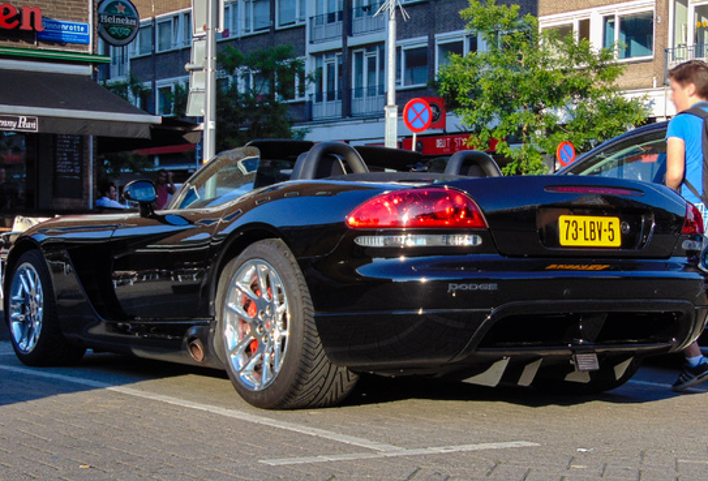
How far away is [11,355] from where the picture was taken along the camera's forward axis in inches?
332

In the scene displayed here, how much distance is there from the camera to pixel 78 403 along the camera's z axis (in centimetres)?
569

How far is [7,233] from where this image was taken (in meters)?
15.4

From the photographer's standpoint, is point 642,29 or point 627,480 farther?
point 642,29

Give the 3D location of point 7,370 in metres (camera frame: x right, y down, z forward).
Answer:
(-2.13, 0.80, 7.22)

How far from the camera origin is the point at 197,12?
17.0 m

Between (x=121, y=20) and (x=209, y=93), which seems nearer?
(x=209, y=93)

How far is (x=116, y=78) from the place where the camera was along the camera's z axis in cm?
5816

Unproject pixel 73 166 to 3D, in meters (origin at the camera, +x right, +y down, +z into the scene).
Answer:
(-5.30, -1.40, 22.22)

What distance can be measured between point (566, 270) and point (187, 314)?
2.00 metres

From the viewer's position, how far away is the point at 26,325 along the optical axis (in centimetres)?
757

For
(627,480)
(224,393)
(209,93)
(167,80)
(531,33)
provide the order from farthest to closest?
(167,80) → (531,33) → (209,93) → (224,393) → (627,480)

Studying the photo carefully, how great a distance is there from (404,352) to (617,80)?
102 ft

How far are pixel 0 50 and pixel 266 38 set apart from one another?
2788cm

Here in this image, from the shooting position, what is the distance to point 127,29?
23.6 meters

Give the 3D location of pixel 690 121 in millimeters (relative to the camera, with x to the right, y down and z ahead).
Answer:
(1853, -654, 6522)

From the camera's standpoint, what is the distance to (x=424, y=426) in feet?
16.5

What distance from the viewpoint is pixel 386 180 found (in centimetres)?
550

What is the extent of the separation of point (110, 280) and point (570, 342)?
285 centimetres

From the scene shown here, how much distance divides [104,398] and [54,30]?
56.3 feet

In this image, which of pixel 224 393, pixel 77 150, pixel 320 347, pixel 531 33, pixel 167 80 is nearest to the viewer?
pixel 320 347

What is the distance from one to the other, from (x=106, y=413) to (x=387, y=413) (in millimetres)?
1281

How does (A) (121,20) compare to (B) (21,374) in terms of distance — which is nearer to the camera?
(B) (21,374)
